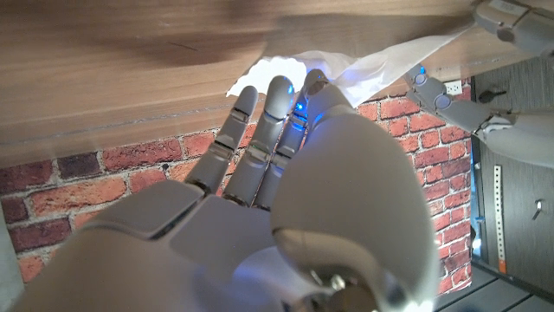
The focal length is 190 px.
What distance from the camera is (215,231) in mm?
61

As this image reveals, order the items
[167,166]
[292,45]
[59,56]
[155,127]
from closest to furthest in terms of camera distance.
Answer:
[59,56]
[292,45]
[155,127]
[167,166]

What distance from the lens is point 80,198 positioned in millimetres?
490

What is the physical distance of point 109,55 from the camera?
0.120 meters

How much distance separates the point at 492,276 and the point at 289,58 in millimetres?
2573

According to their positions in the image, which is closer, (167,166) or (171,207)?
(171,207)

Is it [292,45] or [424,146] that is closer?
[292,45]

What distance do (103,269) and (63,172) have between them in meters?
0.659

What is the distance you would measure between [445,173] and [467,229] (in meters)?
0.282

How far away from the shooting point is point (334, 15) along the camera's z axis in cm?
12.9

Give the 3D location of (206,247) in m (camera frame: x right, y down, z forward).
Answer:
(-0.022, 0.023, 0.057)

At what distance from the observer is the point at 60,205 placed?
480 millimetres

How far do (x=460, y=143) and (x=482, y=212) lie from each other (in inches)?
55.53

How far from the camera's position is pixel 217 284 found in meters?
0.052

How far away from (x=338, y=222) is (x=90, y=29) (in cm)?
14.1

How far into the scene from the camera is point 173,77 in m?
0.170

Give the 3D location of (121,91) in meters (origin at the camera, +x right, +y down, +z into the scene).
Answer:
(-0.145, -0.060, 0.176)

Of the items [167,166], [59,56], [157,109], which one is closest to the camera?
[59,56]

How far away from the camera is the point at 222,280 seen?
52 mm

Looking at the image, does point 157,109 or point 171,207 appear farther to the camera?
point 157,109

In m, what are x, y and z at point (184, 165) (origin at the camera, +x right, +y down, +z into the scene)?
(-0.273, 0.006, 0.548)

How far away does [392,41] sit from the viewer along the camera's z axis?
19.5 centimetres

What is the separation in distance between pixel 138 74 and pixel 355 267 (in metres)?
0.189
